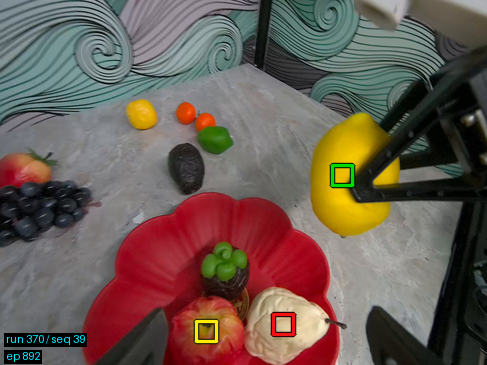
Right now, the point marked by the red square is 138 millimetres from the gripper tips.
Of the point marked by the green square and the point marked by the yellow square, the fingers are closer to the point marked by the green square.
